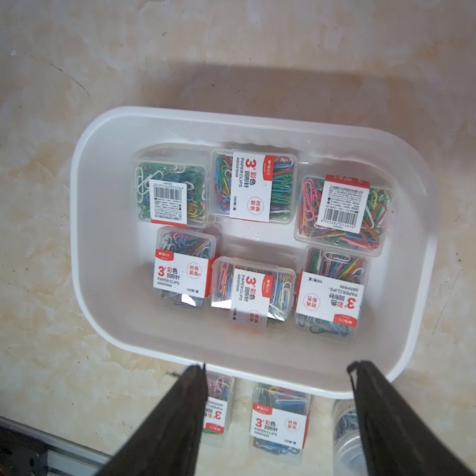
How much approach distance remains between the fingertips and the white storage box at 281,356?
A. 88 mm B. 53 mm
A
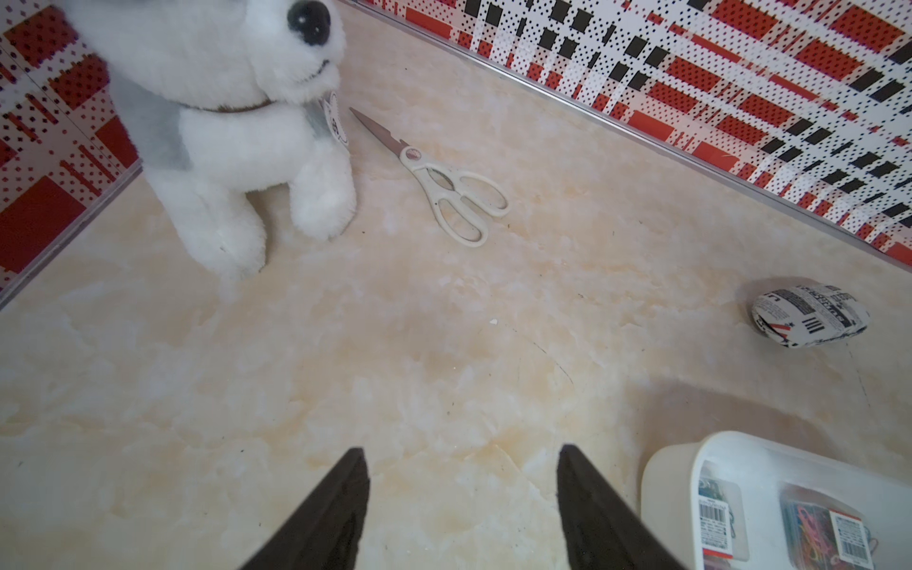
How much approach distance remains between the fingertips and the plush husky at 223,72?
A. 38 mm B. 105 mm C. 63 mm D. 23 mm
B
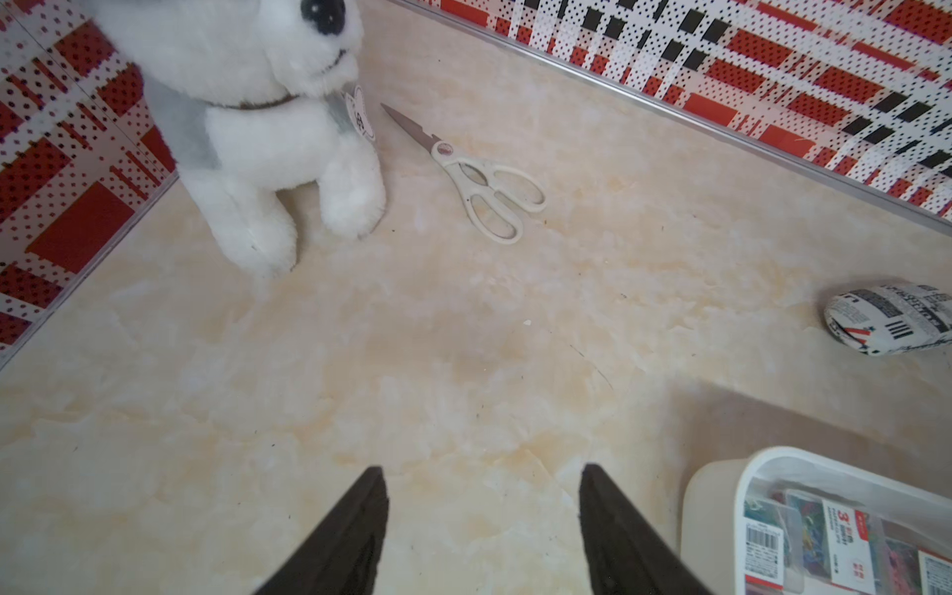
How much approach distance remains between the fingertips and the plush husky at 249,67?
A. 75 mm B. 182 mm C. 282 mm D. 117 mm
D
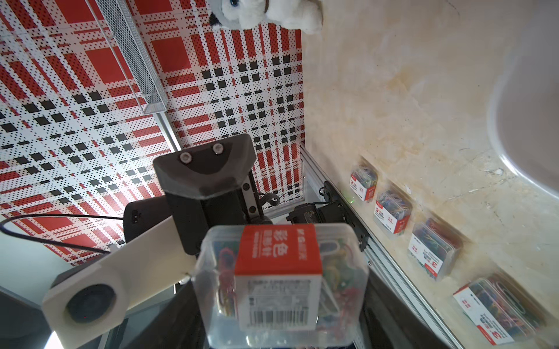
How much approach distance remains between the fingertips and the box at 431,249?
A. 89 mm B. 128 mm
B
